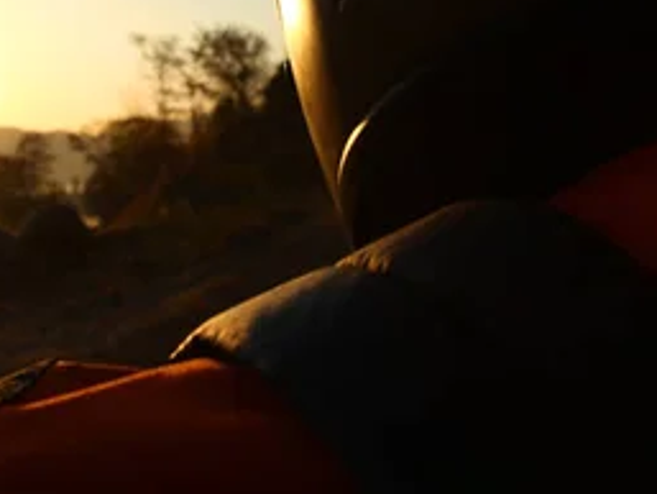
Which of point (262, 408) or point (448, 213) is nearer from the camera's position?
point (262, 408)

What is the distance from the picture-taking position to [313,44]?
1.50 meters

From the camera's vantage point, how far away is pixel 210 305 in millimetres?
7393

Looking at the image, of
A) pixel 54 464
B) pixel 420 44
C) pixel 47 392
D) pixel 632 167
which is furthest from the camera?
pixel 420 44

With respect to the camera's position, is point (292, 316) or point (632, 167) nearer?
point (292, 316)

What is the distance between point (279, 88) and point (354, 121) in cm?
1924

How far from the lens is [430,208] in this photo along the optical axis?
138 cm

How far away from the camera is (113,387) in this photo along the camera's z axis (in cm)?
63

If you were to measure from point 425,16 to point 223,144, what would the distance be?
1905 centimetres

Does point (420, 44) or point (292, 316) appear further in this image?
point (420, 44)

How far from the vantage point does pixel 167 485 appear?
0.55m

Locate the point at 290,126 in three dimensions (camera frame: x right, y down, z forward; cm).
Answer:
(-68, -214, 1955)

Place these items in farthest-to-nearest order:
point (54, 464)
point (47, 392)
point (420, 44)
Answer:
point (420, 44) → point (47, 392) → point (54, 464)

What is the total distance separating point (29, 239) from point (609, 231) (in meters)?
13.3

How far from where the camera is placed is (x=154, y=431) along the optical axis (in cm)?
58

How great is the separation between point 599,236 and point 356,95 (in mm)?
792

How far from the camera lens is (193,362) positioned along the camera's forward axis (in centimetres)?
67

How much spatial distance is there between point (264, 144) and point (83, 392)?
18884 millimetres

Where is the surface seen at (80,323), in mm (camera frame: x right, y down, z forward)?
(-1844, 566, 8239)

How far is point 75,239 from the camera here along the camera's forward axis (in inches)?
528

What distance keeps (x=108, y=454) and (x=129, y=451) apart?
0.03 feet

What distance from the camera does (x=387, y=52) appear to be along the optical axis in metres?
1.33

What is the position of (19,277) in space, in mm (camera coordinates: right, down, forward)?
(-3524, 346, 12557)
